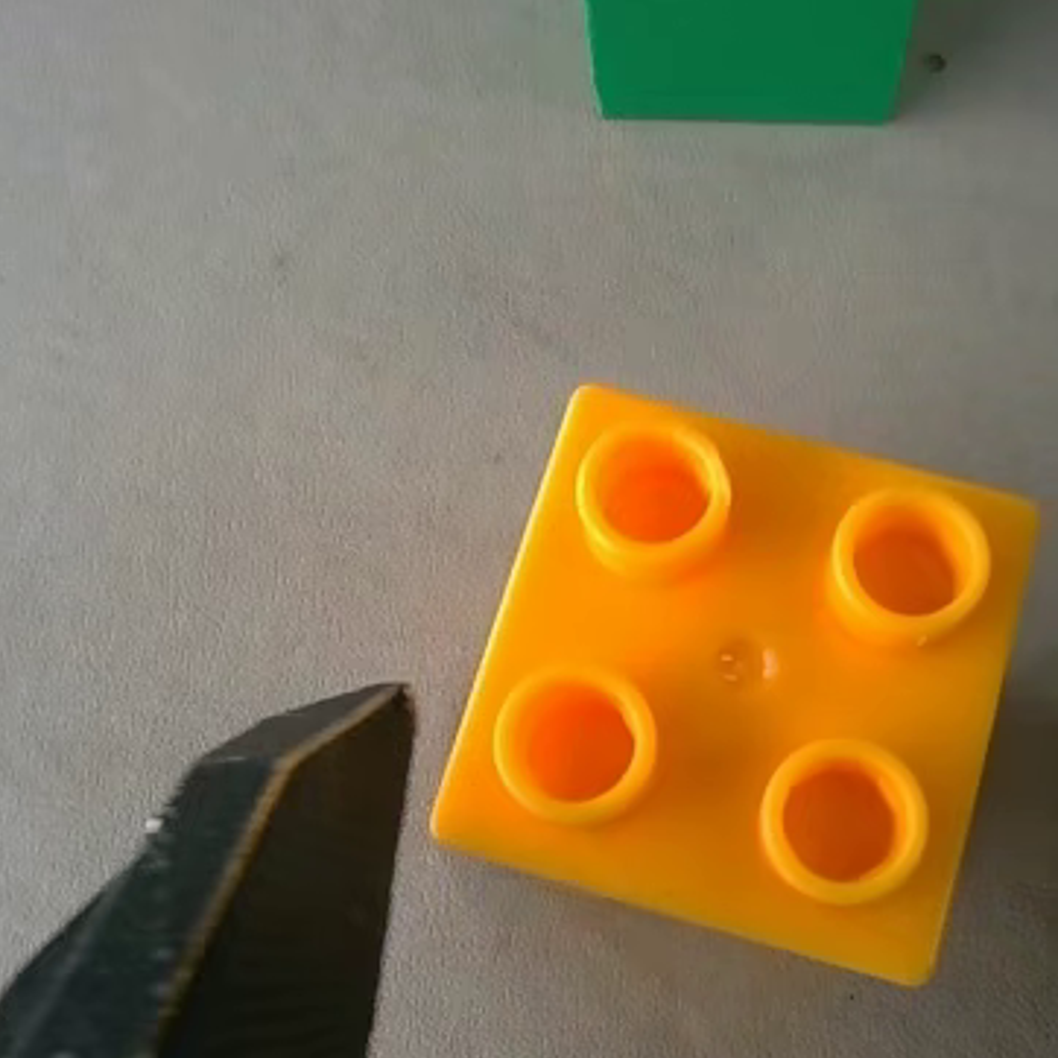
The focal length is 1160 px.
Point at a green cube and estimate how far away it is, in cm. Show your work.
Location: (752, 27)
Opposite edges: (588, 35), (910, 35)
Span in pixels = 910 − 588 = 322 px
True span ≈ 3.1 cm
Depth = focal length × true span / span in pixels = 1160 × 3.1 / 322 = 11.2 cm
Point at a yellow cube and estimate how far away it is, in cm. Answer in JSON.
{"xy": [740, 673], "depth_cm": 8.3}
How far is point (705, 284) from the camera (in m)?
0.112
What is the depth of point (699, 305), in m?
0.112
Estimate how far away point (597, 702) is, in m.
0.081
